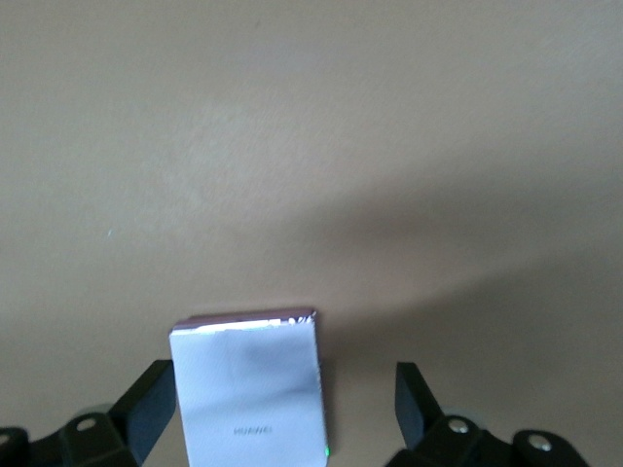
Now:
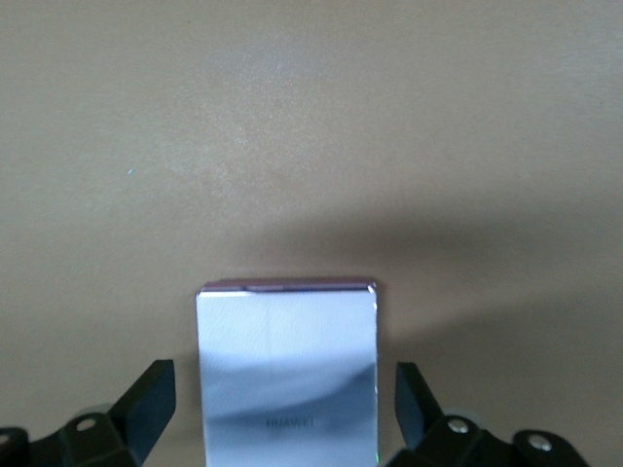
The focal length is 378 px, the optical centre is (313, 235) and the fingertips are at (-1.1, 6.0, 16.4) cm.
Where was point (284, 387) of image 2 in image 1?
[246, 402]
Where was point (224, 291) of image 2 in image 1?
[191, 328]
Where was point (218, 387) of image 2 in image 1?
[193, 406]
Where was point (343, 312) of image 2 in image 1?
[288, 340]
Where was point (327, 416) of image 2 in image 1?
[284, 424]
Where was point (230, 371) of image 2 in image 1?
[201, 392]
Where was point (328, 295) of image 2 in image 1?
[274, 327]
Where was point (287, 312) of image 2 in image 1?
[243, 342]
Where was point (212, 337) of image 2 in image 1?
[184, 365]
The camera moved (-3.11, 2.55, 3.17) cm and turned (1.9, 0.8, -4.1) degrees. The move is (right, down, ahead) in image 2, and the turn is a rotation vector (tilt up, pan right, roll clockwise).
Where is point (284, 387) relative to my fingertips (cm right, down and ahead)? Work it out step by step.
Same point in image 1: (246, 402)
Lens distortion: small
Without the rotation = (246, 402) rotated by (-1.9, -0.8, 4.1) degrees = (227, 412)
Shift in x = 227 - 284 = -57 px
Pixels from centre = 227 - 313 = -86 px
Depth = (focal length * move right - pixels from centre * move ahead) / shift = (378 * (-3.11) - (-86) * 3.17) / (-57) = (-1175.58 - (-272.62)) / (-57) = -902.96 / (-57) = 15.8 cm
Right of the camera = (x - centre x) * depth / focal length = (284 - 313) * 15.8 / 378 = -1.2 cm
Down from the camera = (y - centre y) * depth / focal length = (387 - 235) * 15.8 / 378 = 6.4 cm
Offset = (right, down, depth) - fingertips = (-1.2, 6.4, 15.8) - (-1.1, 6.0, 16.4) = (-0.1, 0.4, -0.6) cm
Between the fingers? yes
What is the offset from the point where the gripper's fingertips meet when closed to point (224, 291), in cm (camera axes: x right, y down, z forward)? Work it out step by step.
Same point in image 1: (191, 328)
Lens distortion: small
Without the rotation = (191, 328) rotated by (-1.9, -0.8, 4.1) degrees = (177, 333)
Shift in x = 177 - 224 = -47 px
Pixels from centre = 177 - 313 = -136 px
Depth = (focal length * move right - pixels from centre * move ahead) / shift = (378 * (-3.11) - (-136) * 3.17) / (-47) = (-1175.58 - (-431.12)) / (-47) = -744.46 / (-47) = 15.8 cm
Right of the camera = (x - centre x) * depth / focal length = (224 - 313) * 15.8 / 378 = -3.7 cm
Down from the camera = (y - centre y) * depth / focal length = (291 - 235) * 15.8 / 378 = 2.3 cm
Offset = (right, down, depth) - fingertips = (-3.7, 2.3, 15.8) - (-1.1, 6.0, 16.4) = (-2.6, -3.7, -0.6) cm
Between the fingers? no
